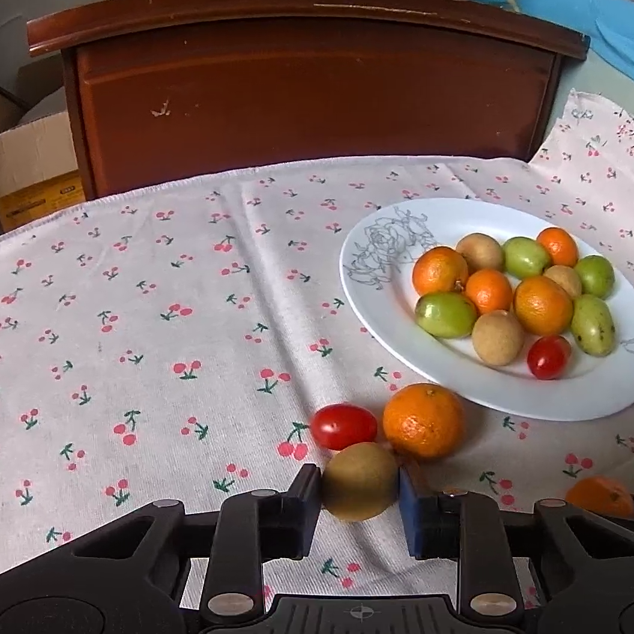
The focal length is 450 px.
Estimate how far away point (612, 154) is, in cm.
35.0
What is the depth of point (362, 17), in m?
0.26
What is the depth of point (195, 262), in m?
0.27
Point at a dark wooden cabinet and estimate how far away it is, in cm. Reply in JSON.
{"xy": [302, 89], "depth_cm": 30.9}
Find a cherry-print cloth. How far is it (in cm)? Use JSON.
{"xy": [92, 323], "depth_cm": 22.2}
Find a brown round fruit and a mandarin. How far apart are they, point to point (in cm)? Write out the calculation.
Brown round fruit: pixel (361, 480), depth ≈ 14.6 cm
Mandarin: pixel (422, 421), depth ≈ 17.6 cm
Gap in the image plane ≈ 2.9 cm
Depth gap = 17.6 - 14.6 = 3.0 cm
Straight-line distance = √(gap in the image plane² + depth gap²) = √(2.9² + 3.0²) = 4.2 cm
